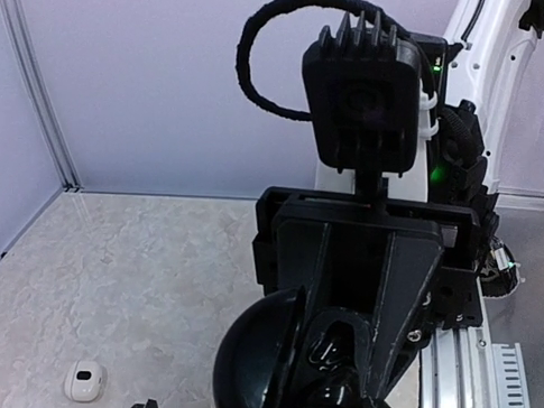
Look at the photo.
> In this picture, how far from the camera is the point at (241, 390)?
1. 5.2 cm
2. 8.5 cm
2
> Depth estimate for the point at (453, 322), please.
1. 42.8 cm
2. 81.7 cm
1
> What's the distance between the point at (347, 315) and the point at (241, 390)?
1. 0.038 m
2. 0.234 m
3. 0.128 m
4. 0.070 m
1
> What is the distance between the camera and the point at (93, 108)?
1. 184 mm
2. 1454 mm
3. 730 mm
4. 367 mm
3
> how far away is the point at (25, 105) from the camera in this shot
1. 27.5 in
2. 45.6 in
1
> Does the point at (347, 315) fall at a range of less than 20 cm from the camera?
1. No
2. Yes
2
